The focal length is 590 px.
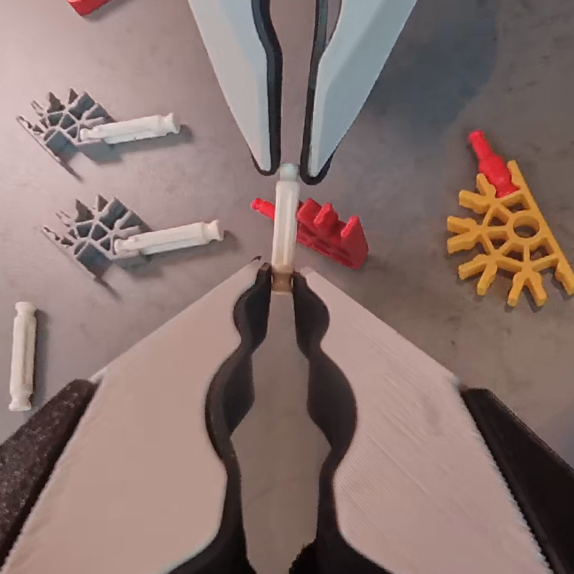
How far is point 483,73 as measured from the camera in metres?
0.17

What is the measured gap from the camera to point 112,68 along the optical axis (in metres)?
0.21

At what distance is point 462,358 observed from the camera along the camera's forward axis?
0.15 m

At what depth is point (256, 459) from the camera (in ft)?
0.50

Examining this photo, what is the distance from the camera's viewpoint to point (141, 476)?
78 mm

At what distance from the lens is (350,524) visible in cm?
7.1

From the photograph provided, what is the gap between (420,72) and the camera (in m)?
0.18
